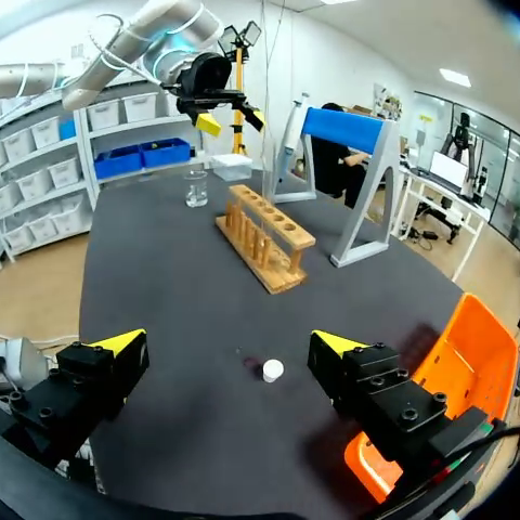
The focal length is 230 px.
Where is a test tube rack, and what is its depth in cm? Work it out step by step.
Location: (276, 270)
Opposite edges: (245, 261), (283, 213)
Size in pixels = √((283 - 245)² + (261 - 213)²) = 61 px
Real size ≈ 10.4 cm
Depth = focal length × real size / size in pixels = 230 × 10.4 / 61 = 39.2 cm
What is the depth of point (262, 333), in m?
0.287
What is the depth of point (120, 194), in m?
0.703
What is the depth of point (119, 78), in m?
1.298
